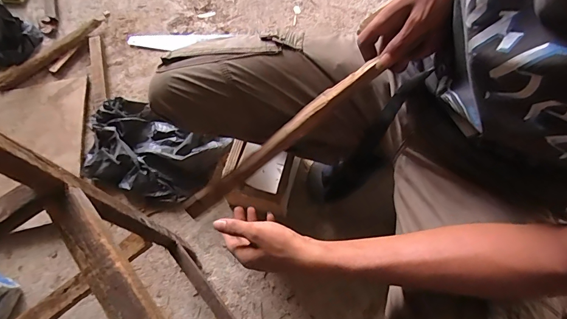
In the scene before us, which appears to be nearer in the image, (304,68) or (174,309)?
(304,68)

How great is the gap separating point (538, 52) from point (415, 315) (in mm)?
292

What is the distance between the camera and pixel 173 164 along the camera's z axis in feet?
2.352

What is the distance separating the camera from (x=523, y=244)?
33.2 centimetres

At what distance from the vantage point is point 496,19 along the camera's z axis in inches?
10.53

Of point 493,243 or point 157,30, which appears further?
point 157,30

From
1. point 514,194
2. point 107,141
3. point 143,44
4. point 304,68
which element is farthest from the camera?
point 143,44

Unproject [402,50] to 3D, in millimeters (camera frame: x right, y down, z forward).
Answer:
(136, -124, 402)

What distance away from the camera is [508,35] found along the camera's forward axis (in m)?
0.262

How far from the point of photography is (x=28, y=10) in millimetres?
995

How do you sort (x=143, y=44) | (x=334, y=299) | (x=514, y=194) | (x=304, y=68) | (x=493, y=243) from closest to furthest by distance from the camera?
(x=493, y=243) → (x=514, y=194) → (x=304, y=68) → (x=334, y=299) → (x=143, y=44)

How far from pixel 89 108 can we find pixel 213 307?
1.943 ft

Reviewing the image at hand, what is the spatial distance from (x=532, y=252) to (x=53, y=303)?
1.905ft

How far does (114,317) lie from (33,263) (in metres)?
0.558

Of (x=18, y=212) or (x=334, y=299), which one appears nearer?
(x=18, y=212)

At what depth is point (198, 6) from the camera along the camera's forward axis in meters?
1.028

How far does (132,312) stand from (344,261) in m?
0.212

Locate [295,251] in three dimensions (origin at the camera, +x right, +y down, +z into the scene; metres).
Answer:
(0.013, 0.104, 0.397)

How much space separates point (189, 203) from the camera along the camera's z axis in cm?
60.0

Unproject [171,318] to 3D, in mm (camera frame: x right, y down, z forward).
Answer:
(-207, 292, 650)

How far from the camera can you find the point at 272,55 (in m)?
0.504

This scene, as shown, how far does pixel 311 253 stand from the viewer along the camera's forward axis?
0.393 metres

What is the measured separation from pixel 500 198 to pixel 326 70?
276 millimetres
